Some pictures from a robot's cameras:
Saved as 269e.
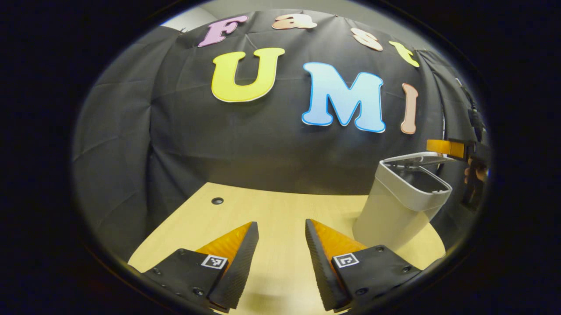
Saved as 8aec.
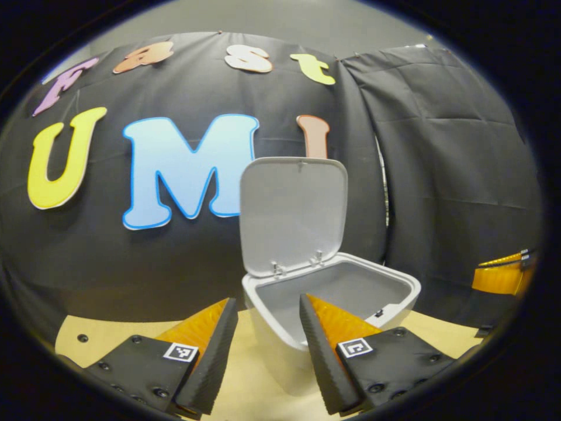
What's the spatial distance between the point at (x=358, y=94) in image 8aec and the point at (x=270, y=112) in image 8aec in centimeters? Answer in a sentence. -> As the crow flies, the point at (x=358, y=94) in image 8aec to the point at (x=270, y=112) in image 8aec is 56.1 cm.
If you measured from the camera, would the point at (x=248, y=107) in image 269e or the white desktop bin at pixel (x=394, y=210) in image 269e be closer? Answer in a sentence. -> Comparing how far the point at (x=248, y=107) in image 269e and the white desktop bin at pixel (x=394, y=210) in image 269e are from the camera, the nearer is the white desktop bin at pixel (x=394, y=210) in image 269e.
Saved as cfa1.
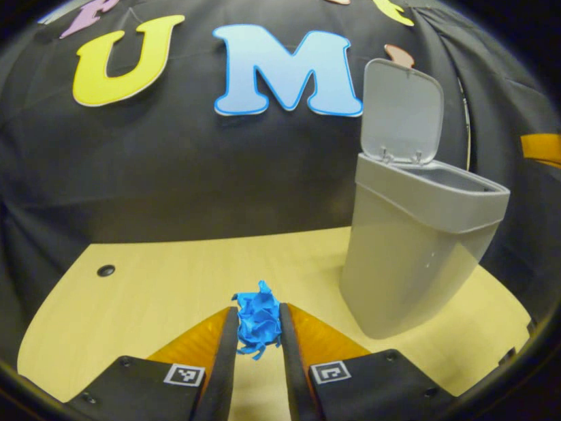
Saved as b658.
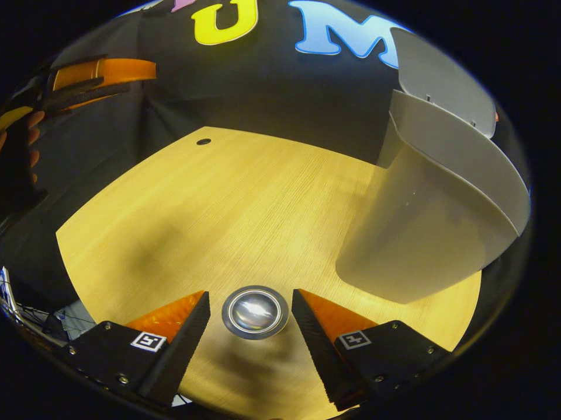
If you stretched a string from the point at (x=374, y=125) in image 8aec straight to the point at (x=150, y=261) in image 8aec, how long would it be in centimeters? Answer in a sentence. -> The point at (x=374, y=125) in image 8aec and the point at (x=150, y=261) in image 8aec are 105.7 cm apart.
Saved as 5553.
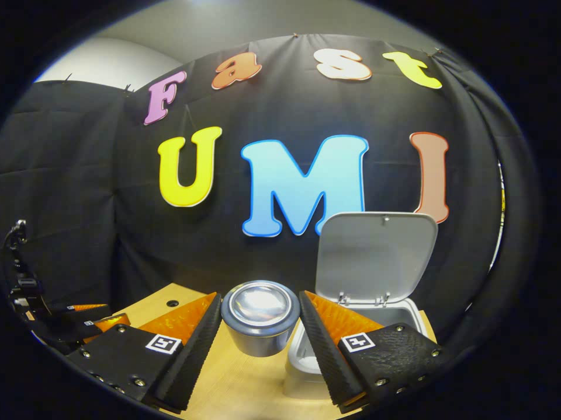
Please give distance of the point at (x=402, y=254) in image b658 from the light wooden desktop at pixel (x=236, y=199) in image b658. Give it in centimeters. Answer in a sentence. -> The point at (x=402, y=254) in image b658 and the light wooden desktop at pixel (x=236, y=199) in image b658 sit about 30.7 cm from each other.
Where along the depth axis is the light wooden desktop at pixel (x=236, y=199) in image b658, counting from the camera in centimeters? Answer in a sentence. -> The estimated depth of the light wooden desktop at pixel (x=236, y=199) in image b658 from the camera is 36.5 cm.
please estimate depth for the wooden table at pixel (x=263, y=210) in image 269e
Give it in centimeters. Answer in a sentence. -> Along the camera's viewing axis, the wooden table at pixel (x=263, y=210) in image 269e is 57.4 cm out.
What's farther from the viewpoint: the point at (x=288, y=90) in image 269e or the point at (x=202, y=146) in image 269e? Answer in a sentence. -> Given the point at (x=288, y=90) in image 269e and the point at (x=202, y=146) in image 269e, the farther one from the lens is the point at (x=202, y=146) in image 269e.
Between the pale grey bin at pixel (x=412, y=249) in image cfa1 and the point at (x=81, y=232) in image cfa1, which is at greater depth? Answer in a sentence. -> Between the pale grey bin at pixel (x=412, y=249) in image cfa1 and the point at (x=81, y=232) in image cfa1, the greater distance from the camera belongs to the point at (x=81, y=232) in image cfa1.
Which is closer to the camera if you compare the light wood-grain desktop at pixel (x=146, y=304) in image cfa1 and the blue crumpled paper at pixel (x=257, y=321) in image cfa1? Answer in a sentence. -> The nearer to the camera, of the light wood-grain desktop at pixel (x=146, y=304) in image cfa1 and the blue crumpled paper at pixel (x=257, y=321) in image cfa1, is the blue crumpled paper.
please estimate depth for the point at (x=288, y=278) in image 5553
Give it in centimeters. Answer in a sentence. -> Seen from the camera, the point at (x=288, y=278) in image 5553 lies at a depth of 53.3 cm.
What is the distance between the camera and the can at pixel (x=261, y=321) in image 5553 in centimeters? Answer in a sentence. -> The range from the camera to the can at pixel (x=261, y=321) in image 5553 is 10.2 cm.
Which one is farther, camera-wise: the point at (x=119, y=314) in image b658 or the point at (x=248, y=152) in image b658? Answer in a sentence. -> Comparing how far the point at (x=119, y=314) in image b658 and the point at (x=248, y=152) in image b658 are from the camera, the farther is the point at (x=248, y=152) in image b658.
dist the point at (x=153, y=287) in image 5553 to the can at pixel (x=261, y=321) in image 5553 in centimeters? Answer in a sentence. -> A string stretched from the point at (x=153, y=287) in image 5553 to the can at pixel (x=261, y=321) in image 5553 would measure 86.6 cm.
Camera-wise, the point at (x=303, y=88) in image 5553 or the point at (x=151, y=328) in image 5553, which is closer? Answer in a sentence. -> The nearer to the camera, of the point at (x=303, y=88) in image 5553 and the point at (x=151, y=328) in image 5553, is the point at (x=151, y=328) in image 5553.
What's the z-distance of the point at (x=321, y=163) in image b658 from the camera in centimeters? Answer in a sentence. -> The depth of the point at (x=321, y=163) in image b658 is 46.4 cm.
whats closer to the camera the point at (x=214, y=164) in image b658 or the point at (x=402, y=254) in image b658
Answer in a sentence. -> Between the point at (x=214, y=164) in image b658 and the point at (x=402, y=254) in image b658, the one that comes first in depth is the point at (x=402, y=254) in image b658.
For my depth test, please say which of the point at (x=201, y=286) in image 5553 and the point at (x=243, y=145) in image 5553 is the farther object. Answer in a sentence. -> Between the point at (x=243, y=145) in image 5553 and the point at (x=201, y=286) in image 5553, the one that lies farther from the camera is the point at (x=201, y=286) in image 5553.
